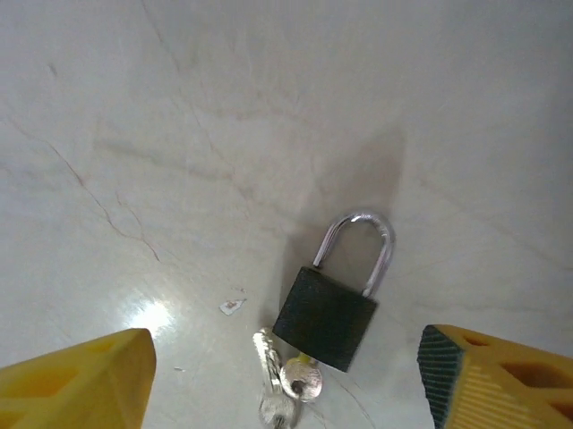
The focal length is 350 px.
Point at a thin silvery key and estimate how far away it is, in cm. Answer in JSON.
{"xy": [277, 410], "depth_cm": 14.1}
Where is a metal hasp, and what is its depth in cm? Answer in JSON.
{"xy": [367, 216], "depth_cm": 14.0}
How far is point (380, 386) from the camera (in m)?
0.136
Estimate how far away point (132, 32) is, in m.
0.157
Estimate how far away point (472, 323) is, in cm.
13.2
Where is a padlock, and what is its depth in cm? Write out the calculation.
Location: (325, 316)
Edge pixels: (307, 354), (373, 213)
Span in pixels = √((373 - 307)² + (354 - 213)²) = 156 px
Physical span ≈ 5.9 cm
Distance = focal length × physical span / span in pixels = 350 × 5.9 / 156 = 13.2 cm
